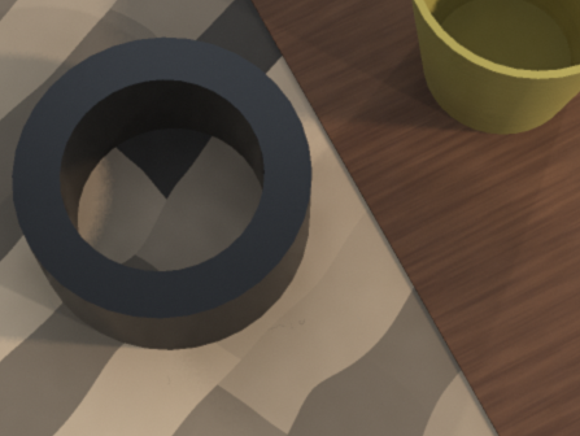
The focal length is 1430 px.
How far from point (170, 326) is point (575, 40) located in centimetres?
20.6

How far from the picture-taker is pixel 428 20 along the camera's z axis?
1.671 ft

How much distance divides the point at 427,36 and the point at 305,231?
0.087m

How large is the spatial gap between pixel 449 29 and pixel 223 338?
160mm

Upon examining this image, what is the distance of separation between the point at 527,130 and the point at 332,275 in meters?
0.101

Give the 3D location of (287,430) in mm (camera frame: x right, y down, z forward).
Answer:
(-1, 81, 548)

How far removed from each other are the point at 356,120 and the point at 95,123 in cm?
10.8

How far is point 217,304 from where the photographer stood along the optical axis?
1.688ft

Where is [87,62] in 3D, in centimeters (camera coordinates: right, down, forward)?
(-7.7, -5.9, 54.5)

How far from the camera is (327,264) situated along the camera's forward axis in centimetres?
57.0

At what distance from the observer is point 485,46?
59.5cm

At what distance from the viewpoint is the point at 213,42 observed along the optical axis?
0.601 metres

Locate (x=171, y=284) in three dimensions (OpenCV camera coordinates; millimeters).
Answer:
(-43, 24, 517)

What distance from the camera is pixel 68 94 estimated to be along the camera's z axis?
0.541 m

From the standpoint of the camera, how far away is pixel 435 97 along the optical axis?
23.19 inches

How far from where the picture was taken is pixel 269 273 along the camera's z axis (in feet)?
1.702

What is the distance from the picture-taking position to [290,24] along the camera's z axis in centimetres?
60.2
